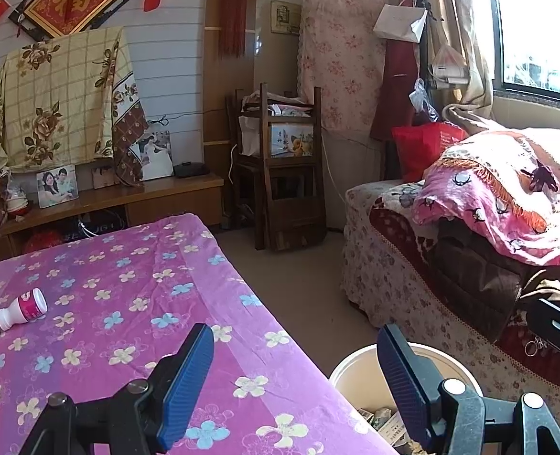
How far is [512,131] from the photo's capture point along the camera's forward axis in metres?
0.812

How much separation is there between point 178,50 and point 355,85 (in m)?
1.093

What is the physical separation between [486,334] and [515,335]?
0.074m

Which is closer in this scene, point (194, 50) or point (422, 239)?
point (422, 239)

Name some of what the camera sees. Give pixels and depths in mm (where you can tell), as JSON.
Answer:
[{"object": "table", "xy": [113, 307], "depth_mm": 437}, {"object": "pink label", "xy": [23, 307]}, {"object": "wooden chair", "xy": [289, 174], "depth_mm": 1617}, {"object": "red diamond wall plaque", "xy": [77, 2]}]

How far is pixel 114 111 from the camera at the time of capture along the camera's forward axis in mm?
1260

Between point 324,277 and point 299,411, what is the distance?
112.6 cm

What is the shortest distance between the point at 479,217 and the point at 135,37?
189.2cm

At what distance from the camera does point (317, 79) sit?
1623 mm

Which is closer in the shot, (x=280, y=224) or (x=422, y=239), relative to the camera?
(x=422, y=239)

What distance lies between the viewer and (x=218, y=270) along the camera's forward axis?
564 millimetres

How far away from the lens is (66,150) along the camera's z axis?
1.268m

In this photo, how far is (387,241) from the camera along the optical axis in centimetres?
81.3

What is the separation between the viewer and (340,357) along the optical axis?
894mm

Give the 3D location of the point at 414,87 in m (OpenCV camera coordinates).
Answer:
(0.620, -0.676, 1.163)

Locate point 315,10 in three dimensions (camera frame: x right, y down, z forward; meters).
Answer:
(0.200, -1.364, 1.455)

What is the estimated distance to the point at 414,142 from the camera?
98.9cm

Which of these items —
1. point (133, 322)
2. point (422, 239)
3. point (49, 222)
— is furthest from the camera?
point (49, 222)
